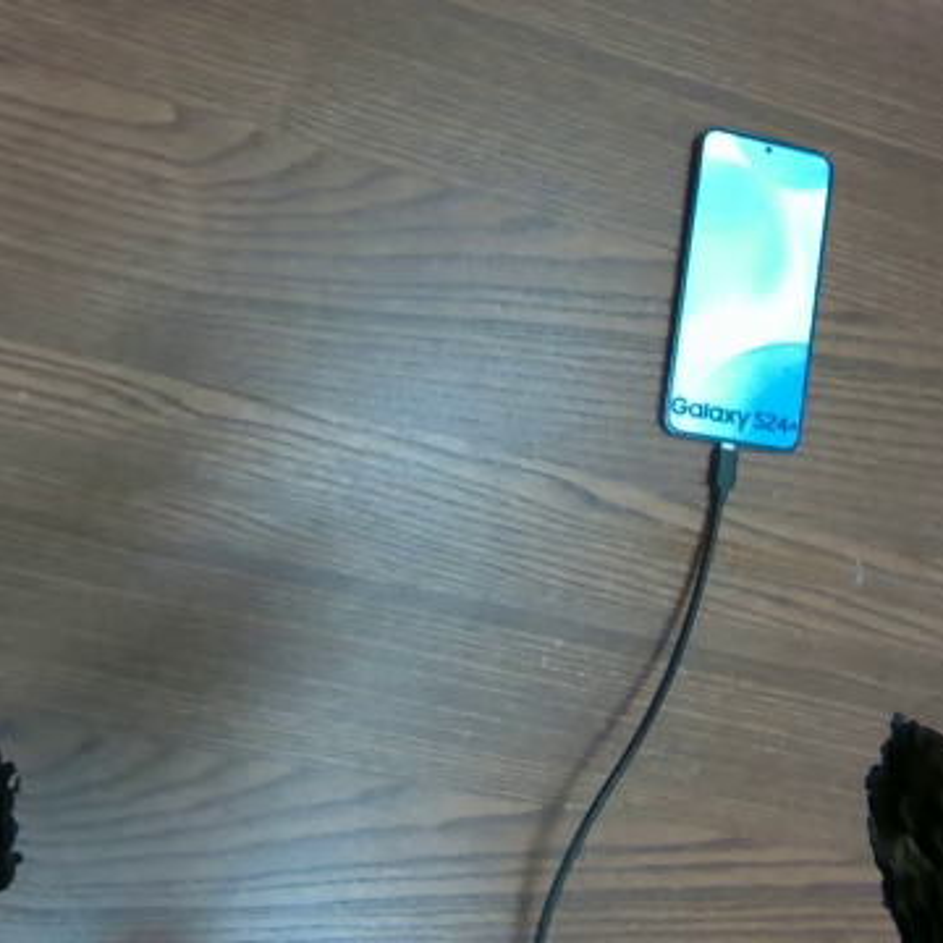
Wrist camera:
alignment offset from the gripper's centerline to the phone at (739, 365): 6.4 inches right, then 2.7 inches down
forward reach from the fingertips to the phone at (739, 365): 13.3 inches
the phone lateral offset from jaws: 6.4 inches right
